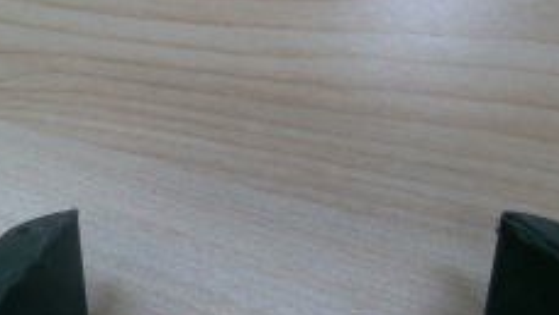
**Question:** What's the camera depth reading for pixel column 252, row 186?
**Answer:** 115 millimeters

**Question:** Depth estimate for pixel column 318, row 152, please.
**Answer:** 121 millimeters

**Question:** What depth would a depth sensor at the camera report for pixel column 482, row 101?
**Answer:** 133 millimeters

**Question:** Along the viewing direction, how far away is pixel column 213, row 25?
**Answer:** 142 millimeters

